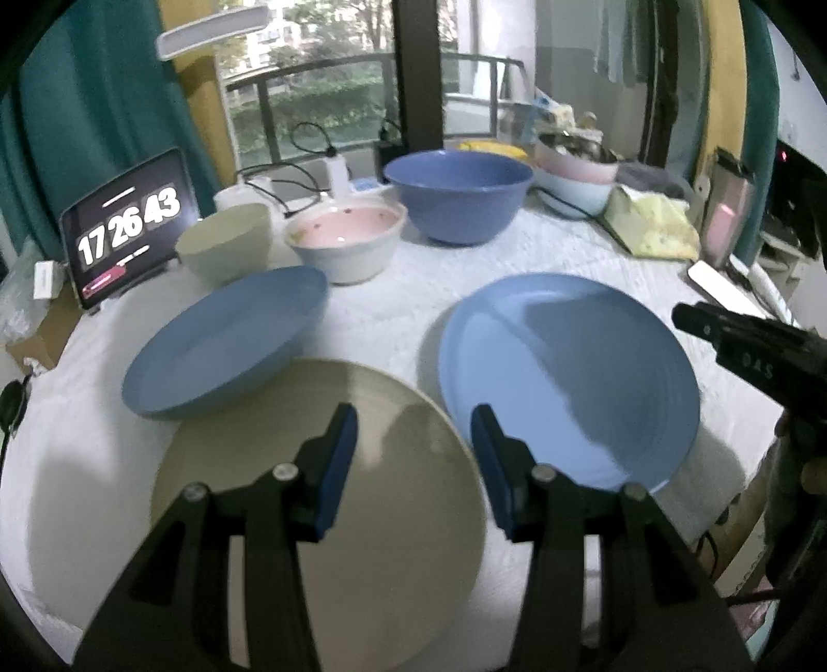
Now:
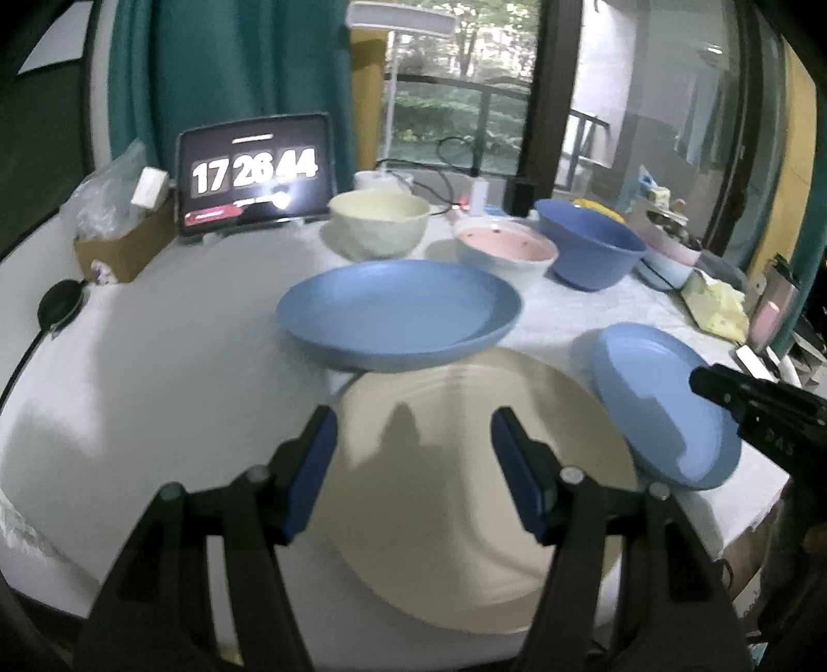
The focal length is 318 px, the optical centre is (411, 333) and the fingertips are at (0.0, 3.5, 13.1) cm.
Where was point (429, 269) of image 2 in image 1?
[249, 286]
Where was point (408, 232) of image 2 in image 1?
[241, 249]
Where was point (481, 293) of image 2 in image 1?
[296, 296]
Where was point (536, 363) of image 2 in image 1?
[351, 368]
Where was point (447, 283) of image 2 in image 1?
[264, 295]
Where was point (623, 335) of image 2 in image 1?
[501, 293]
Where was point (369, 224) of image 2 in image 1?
[202, 256]
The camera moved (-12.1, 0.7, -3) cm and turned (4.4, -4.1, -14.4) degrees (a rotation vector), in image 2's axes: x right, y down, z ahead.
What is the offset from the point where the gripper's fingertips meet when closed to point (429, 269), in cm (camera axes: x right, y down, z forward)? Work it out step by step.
In image 1: (249, 286)
Lens distortion: too large to triangulate
Estimated depth ≈ 32.5 cm
Right of the camera ≈ 1.9 cm
Down from the camera ≈ -6.7 cm
Offset = (right, down, depth) − fingertips = (1.9, -6.7, 32.5) − (0.0, 3.5, 13.1) = (1.9, -10.2, 19.4) cm
Between the fingers? no
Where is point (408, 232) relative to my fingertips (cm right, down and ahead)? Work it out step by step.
In image 1: (241, 249)
Lens distortion: too large to triangulate
Estimated depth ≈ 32.8 cm
Right of the camera ≈ -0.3 cm
Down from the camera ≈ -10.9 cm
Offset = (right, down, depth) − fingertips = (-0.3, -10.9, 32.8) − (0.0, 3.5, 13.1) = (-0.3, -14.4, 19.7) cm
Between the fingers? no
